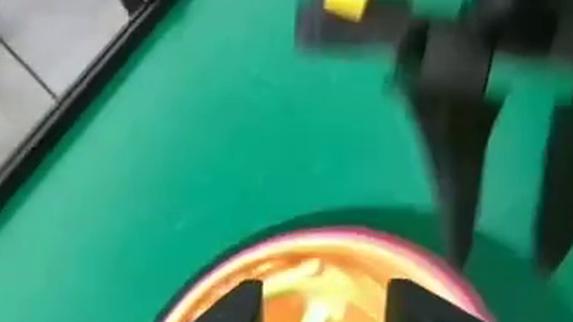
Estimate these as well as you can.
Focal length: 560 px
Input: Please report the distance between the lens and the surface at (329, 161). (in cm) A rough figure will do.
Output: Approx. 41 centimeters.
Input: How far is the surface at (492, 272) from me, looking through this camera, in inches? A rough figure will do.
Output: Approx. 11 inches.
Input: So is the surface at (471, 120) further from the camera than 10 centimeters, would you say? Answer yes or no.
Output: Yes.
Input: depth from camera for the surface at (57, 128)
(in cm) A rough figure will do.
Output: Approx. 53 centimeters.
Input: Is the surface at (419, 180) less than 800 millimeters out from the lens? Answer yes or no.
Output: Yes.
